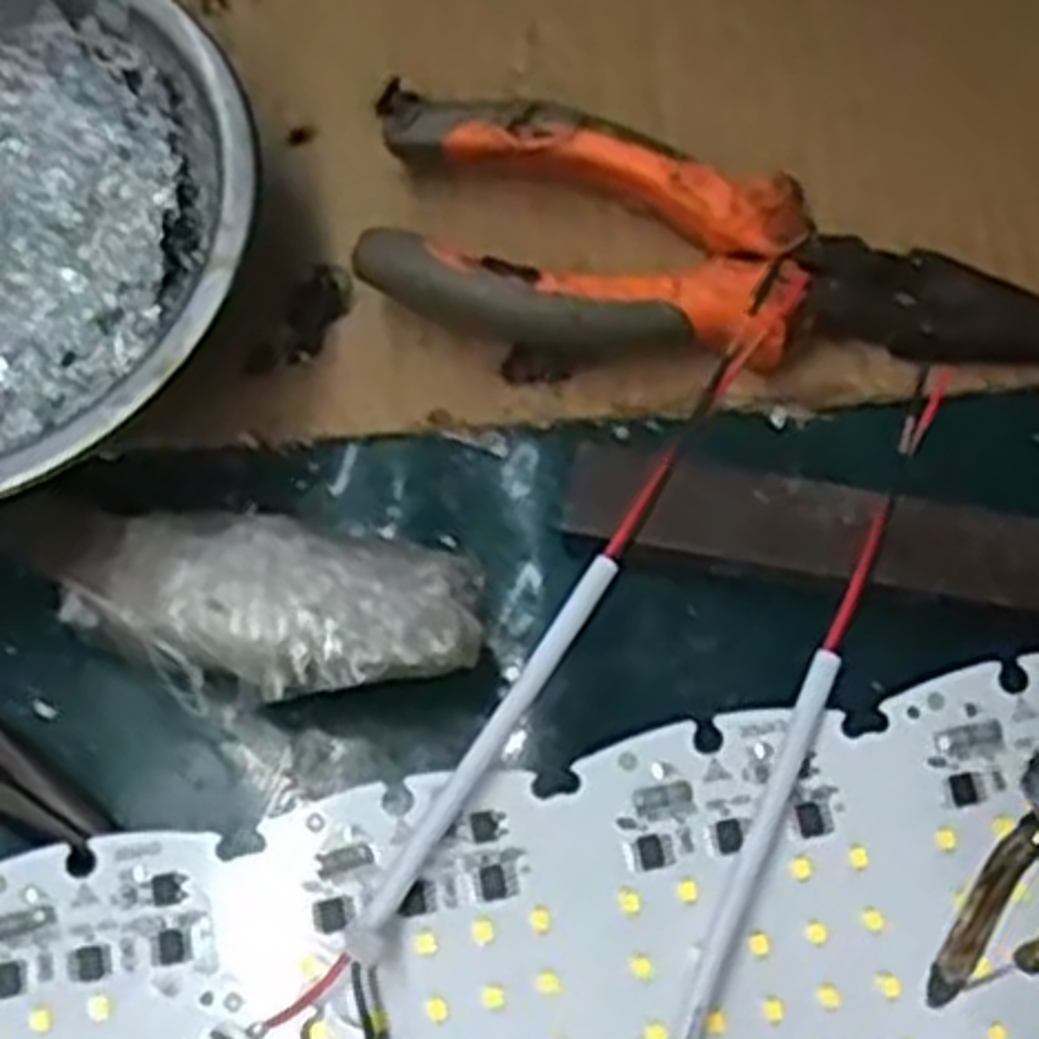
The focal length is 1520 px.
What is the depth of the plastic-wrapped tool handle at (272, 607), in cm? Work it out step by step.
Edges: (61, 607), (480, 607)
Physical size ≈ 7.9 cm
Size in the image = 480 − 61 = 419 px
Distance = focal length × physical size ÷ size in the image = 1520 × 7.9 ÷ 419 = 28.7 cm
